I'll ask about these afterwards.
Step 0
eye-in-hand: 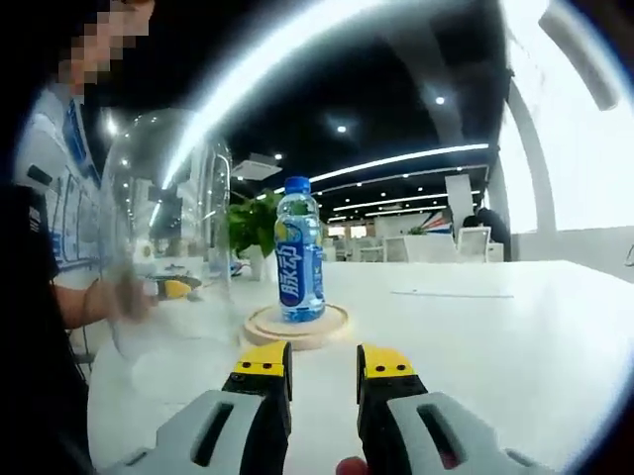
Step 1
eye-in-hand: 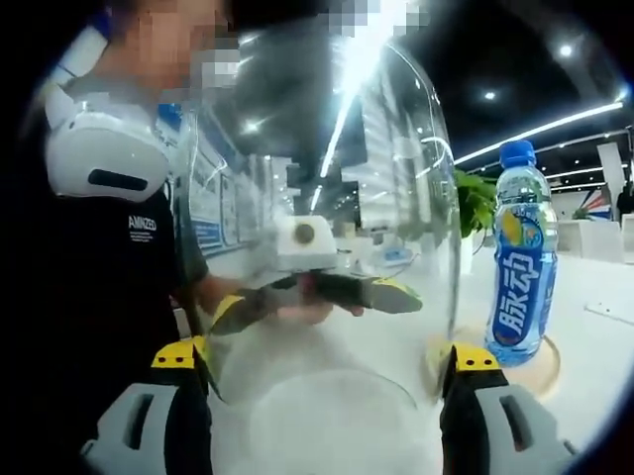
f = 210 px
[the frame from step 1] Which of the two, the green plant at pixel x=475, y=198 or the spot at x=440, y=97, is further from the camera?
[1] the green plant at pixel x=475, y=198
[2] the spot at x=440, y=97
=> 2
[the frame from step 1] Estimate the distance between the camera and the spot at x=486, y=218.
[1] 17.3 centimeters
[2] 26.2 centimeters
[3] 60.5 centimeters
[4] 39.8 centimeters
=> 4
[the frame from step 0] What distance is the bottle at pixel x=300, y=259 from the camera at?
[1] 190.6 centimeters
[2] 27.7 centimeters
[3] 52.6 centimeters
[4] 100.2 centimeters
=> 2
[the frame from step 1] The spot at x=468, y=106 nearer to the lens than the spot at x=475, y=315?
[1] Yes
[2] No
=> 2
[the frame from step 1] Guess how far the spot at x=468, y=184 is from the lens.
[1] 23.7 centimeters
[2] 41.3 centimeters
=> 2
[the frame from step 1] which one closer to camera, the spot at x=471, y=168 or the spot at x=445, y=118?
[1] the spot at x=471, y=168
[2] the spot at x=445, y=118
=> 2
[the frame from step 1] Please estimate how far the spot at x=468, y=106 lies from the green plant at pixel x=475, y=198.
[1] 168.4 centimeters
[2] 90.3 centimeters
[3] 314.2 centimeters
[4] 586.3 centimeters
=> 3
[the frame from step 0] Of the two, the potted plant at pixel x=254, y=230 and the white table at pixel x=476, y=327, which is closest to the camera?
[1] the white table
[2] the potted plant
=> 1
